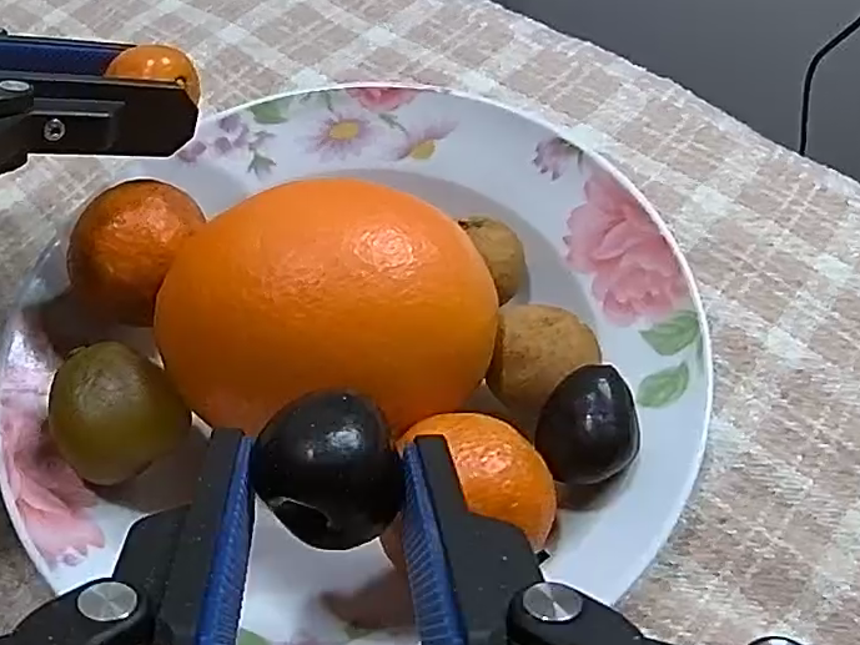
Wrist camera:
[request] If the photo is rotated 90 degrees clockwise, which ends up farther left: the greenish fruit at 115,411 or the mandarin at 134,248?
[reply] The greenish fruit
[request] Passing an item from the spot of the dark round fruit at 330,482 to the spot of the dark plum, which image direction does it move: left or right?
[reply] Right
[request] In a coordinate system for this image where y increases upward, would the big orange at 327,298 get a lower y value than the greenish fruit at 115,411?
[reply] No
[request] If the photo were rotated 180 degrees, which side of the greenish fruit at 115,411 would the big orange at 327,298 be on, left or right?
[reply] Left
[request] If a depth map placed the greenish fruit at 115,411 at the distance where the dark round fruit at 330,482 really is, would the mapped distance for the greenish fruit at 115,411 be too low or too high?
[reply] Too low
[request] If this photo were printed on thin paper and viewed from the front, which side would the dark plum be on, right or left?
[reply] Right
